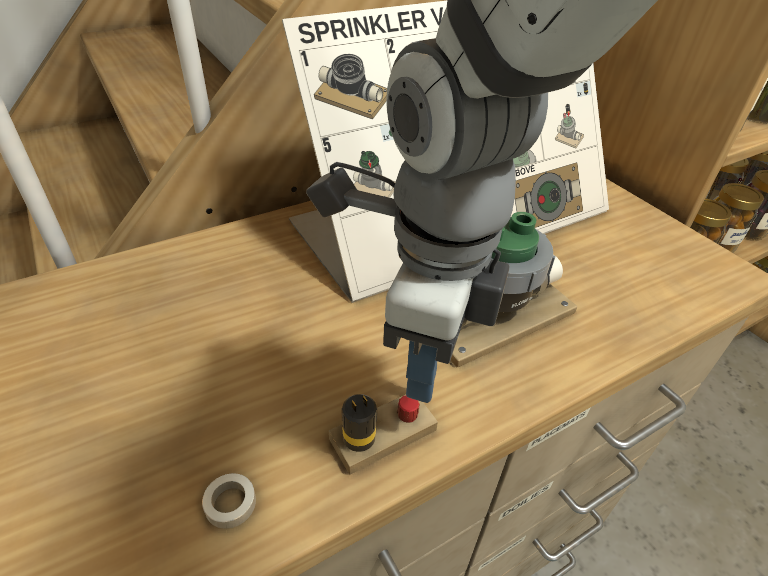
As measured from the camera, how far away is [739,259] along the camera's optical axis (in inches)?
27.27

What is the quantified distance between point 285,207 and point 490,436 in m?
0.49

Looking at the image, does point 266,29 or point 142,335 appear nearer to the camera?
point 142,335

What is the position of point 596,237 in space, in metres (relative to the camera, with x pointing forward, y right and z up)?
(0.718, 0.292, 0.069)

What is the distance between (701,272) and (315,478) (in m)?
0.55

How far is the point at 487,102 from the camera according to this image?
9.97 inches

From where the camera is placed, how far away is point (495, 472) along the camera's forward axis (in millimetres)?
543

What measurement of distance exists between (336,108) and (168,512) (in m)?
0.41

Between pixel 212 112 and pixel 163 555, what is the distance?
20.52 inches

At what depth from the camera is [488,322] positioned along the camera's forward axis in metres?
0.36

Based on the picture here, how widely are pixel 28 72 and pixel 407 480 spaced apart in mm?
1407

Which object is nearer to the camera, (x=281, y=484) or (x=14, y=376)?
(x=281, y=484)

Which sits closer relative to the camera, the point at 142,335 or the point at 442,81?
the point at 442,81

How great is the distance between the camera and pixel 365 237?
1.948 ft

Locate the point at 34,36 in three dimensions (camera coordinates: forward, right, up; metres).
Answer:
(1.247, -0.834, 0.600)

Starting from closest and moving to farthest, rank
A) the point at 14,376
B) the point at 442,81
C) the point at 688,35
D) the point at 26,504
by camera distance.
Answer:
the point at 442,81 → the point at 26,504 → the point at 14,376 → the point at 688,35

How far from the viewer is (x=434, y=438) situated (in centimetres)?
47.4

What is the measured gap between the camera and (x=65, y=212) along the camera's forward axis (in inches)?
41.80

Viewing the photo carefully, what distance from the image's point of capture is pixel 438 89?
25.0cm

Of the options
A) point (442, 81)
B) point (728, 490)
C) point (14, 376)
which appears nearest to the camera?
point (442, 81)

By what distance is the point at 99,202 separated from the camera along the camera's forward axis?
1093 mm

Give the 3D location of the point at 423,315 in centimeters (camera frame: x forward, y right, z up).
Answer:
(32.2, 2.4, -1.7)

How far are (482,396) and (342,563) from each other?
20.0 cm
